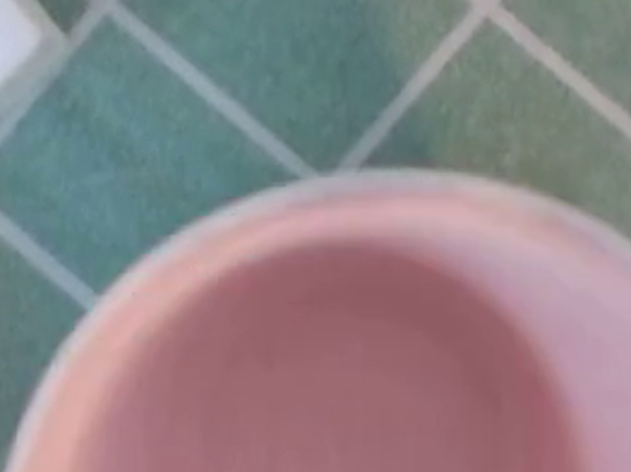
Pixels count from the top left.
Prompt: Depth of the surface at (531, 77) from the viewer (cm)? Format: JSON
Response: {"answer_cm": 26.1}

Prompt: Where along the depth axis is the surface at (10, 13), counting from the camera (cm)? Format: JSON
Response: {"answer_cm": 22.6}

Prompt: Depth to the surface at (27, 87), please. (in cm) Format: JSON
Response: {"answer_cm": 24.4}

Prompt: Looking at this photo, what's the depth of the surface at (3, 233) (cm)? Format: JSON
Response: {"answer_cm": 25.9}

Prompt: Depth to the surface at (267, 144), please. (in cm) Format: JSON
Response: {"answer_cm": 26.0}

